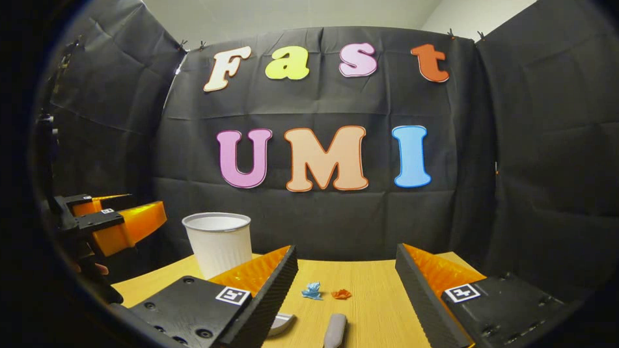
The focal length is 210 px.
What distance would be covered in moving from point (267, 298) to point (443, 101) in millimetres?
880

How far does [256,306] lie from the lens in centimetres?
7.0

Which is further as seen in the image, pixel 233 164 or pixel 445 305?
pixel 233 164

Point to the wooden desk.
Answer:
[377, 332]

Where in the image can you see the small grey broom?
(330, 343)

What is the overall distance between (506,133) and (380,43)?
0.661 metres

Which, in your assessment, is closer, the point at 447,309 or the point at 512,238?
the point at 447,309

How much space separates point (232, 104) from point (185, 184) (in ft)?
1.439

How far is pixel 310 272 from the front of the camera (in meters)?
0.607

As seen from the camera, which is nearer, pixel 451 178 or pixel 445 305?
pixel 445 305

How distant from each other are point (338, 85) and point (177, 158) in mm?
774

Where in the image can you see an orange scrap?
[340,293]

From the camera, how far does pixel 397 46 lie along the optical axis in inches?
27.21

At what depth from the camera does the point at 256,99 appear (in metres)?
0.785

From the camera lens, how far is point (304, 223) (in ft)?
2.460

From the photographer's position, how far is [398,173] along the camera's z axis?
0.699 metres

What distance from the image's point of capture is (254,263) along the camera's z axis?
0.113 meters

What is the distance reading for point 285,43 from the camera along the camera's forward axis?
0.775 m

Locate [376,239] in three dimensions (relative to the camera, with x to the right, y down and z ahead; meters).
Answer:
(0.235, 0.270, 0.712)

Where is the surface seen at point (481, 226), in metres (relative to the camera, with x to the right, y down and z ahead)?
(0.684, 0.248, 0.639)
